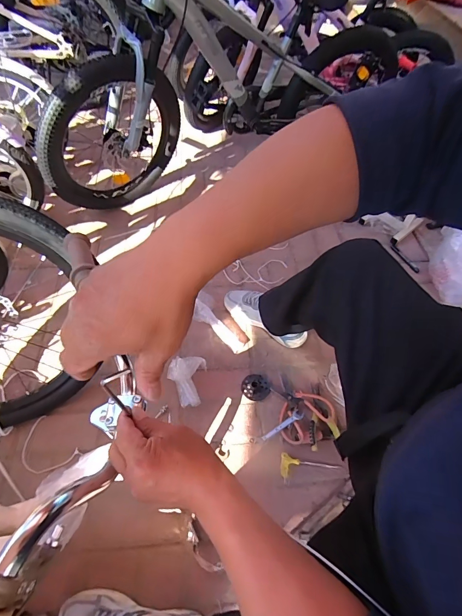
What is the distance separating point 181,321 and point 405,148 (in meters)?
0.221

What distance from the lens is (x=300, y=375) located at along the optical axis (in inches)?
36.86

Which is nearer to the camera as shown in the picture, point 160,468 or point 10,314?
point 160,468

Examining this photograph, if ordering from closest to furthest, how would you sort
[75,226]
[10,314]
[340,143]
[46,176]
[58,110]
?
[340,143] < [10,314] < [58,110] < [46,176] < [75,226]

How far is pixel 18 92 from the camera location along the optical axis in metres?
1.179

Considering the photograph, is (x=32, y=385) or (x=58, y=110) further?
(x=58, y=110)

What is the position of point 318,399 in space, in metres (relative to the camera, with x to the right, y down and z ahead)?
(0.228, 0.240, 0.872)

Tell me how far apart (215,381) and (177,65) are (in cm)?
143.3

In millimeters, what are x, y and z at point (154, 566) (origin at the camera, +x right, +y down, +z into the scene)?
(-157, 530, 668)

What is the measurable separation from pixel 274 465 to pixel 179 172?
1.252 meters

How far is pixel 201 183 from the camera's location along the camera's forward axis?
1.441 metres

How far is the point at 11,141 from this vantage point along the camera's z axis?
3.171 ft

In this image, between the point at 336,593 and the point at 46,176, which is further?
the point at 46,176

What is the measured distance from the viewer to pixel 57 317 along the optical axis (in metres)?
1.015

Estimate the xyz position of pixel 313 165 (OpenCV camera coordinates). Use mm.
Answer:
(65, -113, 270)

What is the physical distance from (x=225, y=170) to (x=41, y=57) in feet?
2.964

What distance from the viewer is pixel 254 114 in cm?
122.8

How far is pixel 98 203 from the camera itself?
1.220 m

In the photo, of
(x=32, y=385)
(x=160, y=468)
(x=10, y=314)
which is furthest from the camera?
(x=32, y=385)

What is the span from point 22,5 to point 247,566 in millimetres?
1896

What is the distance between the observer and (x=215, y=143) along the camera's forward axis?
167.7cm

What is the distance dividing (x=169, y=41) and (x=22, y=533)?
2669 mm

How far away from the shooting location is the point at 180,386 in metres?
0.857
